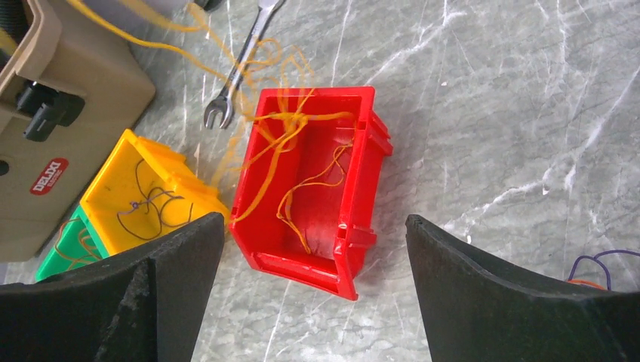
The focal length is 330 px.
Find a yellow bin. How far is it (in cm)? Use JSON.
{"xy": [147, 196], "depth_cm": 48.3}
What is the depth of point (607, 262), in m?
0.240
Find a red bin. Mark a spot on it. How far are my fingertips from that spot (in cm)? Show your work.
Where the fingertips would meet: at (313, 220), depth ≈ 14.9 cm
Red bin: at (316, 205), depth ≈ 35.7 cm
Forward = object depth − fingertip depth = 35.7 − 14.9 = 20.8 cm
Right of the fingertips ≈ -0.4 cm
Down from the fingertips ≈ 1.0 cm
Total distance = √(forward² + right² + down²) = √(20.8² + (-0.4)² + 1.0²) = 20.8 cm
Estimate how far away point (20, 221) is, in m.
0.524
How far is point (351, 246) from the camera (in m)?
0.261
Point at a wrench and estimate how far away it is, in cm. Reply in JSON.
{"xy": [220, 105], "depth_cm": 45.4}
